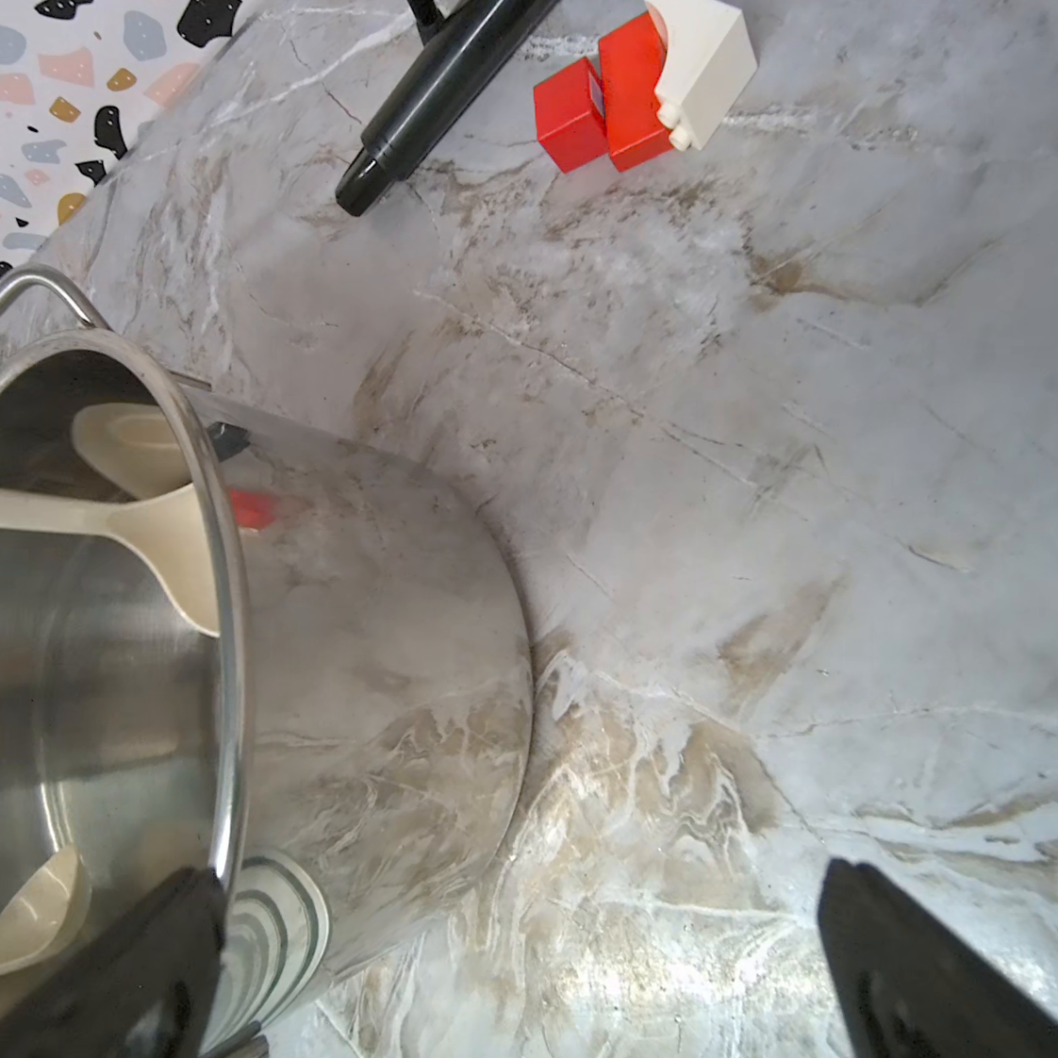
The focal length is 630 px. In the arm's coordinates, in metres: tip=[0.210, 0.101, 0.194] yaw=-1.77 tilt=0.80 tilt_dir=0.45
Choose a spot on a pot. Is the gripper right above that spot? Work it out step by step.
Pot: pixel (379, 612)
Going straight down, the gripper lands at: (779, 739)
Offset right in the image ≈ -0.102 m
Offset up in the image ≈ 0.044 m
Image right, in the arm's axes = (cos(yaw), sin(yaw)) = (cos(-1.77), sin(-1.77)) = (-0.198, -0.980)
Image up, in the arm's axes = (-sin(yaw), cos(yaw)) = (0.980, -0.198)
Move = offset right × image right + offset up × image up = -0.102 × (-0.198, -0.980) + 0.044 × (0.980, -0.198) = (0.063, 0.091) m
Goal = tip + move = (0.210, 0.101) + (0.063, 0.091) = (0.273, 0.192) m
Length of the move = √(0.063² + 0.091²) = 0.111 m
Lined up (within 0.02 m)? 0.111 ≥ 0.02, so no
